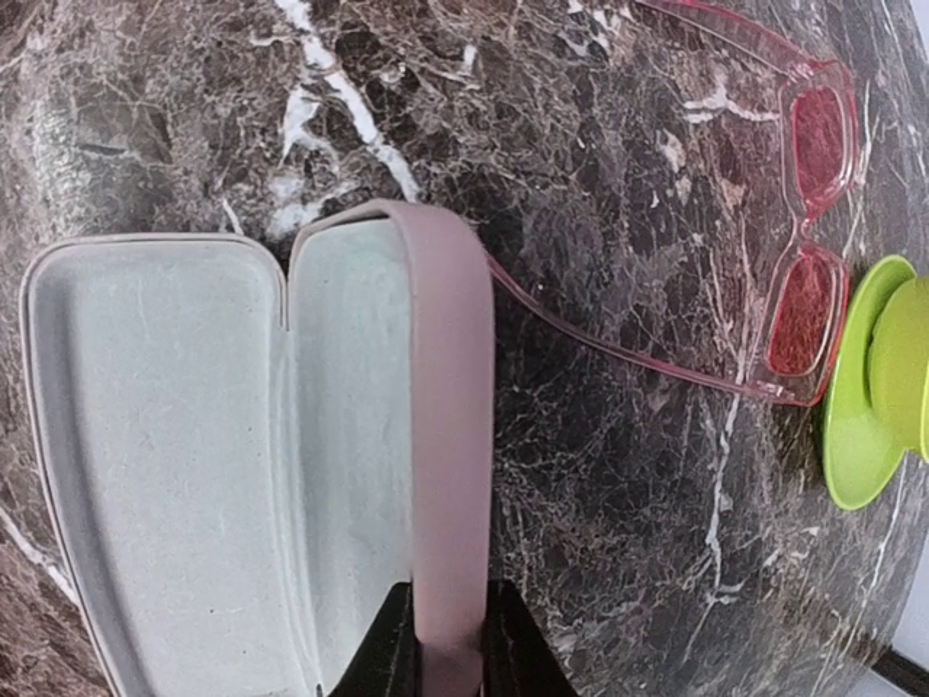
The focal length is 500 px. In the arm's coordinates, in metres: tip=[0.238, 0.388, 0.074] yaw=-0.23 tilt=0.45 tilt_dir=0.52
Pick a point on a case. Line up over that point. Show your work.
Case: at (263, 442)
Going straight down, the gripper lands at: (452, 602)
Error right in the picture ≈ -0.037 m
Error up in the picture ≈ 0.020 m
Picture right, in the arm's axes = (cos(yaw), sin(yaw)) = (cos(-0.23), sin(-0.23)) = (0.974, -0.228)
Picture up, in the arm's axes = (-sin(yaw), cos(yaw)) = (0.228, 0.974)
Move = error right × picture right + error up × picture up = -0.037 × (0.974, -0.228) + 0.020 × (0.228, 0.974) = (-0.031, 0.028) m
New position = tip + move = (0.238, 0.388) + (-0.031, 0.028) = (0.207, 0.416) m
Distance to move = √((-0.031)² + 0.028²) = 0.042 m
Lined up to begin with (within 0.02 m)? 0.042 ≥ 0.02, so no
